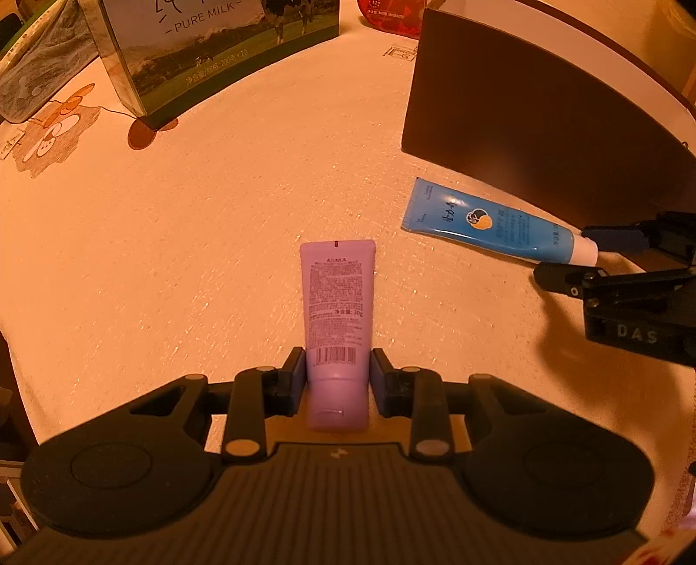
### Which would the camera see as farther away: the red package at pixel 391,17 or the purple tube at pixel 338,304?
the red package

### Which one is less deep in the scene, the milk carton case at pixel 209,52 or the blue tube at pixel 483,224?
the blue tube

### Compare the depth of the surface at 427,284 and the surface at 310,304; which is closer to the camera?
the surface at 310,304

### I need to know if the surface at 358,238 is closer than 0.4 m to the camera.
yes

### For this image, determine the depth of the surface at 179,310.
0.180 m

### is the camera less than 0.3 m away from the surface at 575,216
yes

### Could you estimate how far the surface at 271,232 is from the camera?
0.203 m

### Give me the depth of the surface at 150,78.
0.212 m

